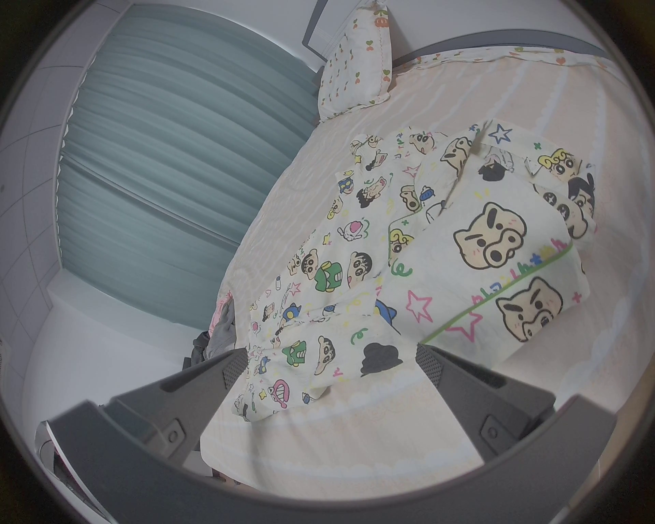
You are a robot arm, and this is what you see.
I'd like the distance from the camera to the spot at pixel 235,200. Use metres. The camera is 1.436 metres from the spot at pixel 235,200.
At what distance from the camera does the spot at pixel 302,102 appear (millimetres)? The camera is 1129 millimetres from the spot at pixel 302,102.
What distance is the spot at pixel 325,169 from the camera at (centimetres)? The spot at pixel 325,169 sits about 50.1 centimetres away.
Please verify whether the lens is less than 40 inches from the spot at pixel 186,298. No
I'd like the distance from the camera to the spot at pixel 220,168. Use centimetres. 124.0 centimetres.
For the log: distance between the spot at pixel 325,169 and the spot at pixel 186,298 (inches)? Just about 89.8 inches.
